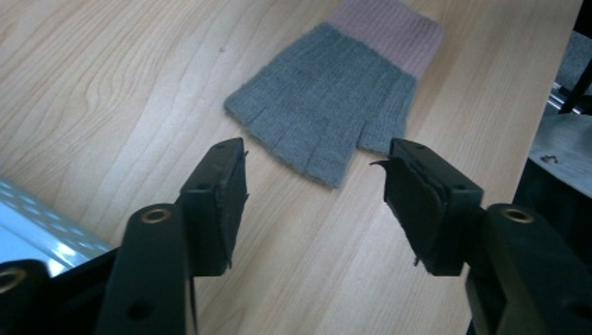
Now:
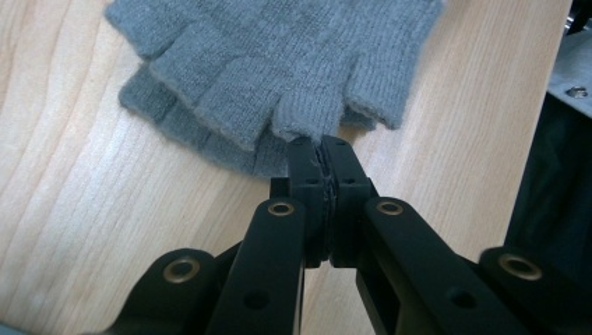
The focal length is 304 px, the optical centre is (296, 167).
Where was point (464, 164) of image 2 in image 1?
hidden
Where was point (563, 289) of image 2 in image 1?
on the gripper
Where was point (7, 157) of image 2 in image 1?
[141, 140]
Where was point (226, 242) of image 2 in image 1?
[281, 224]
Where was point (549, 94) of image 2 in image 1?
[532, 155]
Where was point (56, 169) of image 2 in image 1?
[171, 153]
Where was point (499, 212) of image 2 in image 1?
hidden
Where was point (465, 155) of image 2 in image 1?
hidden
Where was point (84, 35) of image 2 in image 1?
[204, 68]
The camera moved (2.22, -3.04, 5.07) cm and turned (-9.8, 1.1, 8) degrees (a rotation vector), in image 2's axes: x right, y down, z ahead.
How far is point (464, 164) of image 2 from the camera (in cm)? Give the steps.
Match in image 1: hidden, so can't triangulate
Depth by eye ≈ 16.1 cm
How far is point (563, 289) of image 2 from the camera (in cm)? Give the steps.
Match in image 1: it moves with the camera, so can't triangulate
Depth by eye ≈ 5.4 cm
